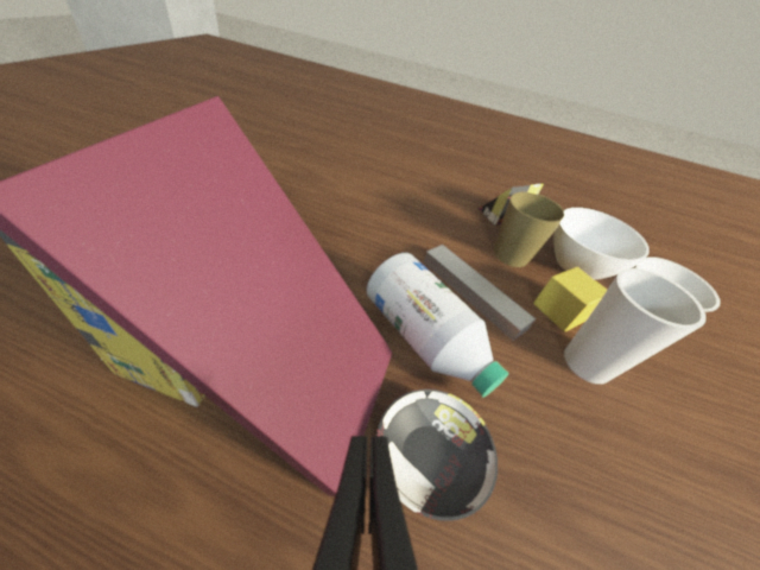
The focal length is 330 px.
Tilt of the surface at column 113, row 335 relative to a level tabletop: 90°
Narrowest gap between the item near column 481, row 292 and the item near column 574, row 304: 4 cm
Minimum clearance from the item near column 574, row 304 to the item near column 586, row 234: 3 cm
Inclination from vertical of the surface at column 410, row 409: 49°
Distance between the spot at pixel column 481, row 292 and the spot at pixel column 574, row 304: 10 cm
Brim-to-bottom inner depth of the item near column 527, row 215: 8 cm
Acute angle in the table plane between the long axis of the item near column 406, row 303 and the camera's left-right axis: 54°
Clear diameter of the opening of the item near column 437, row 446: 9 cm
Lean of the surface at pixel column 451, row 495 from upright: 57°
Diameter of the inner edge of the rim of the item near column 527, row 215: 6 cm
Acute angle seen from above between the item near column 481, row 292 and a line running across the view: 52°
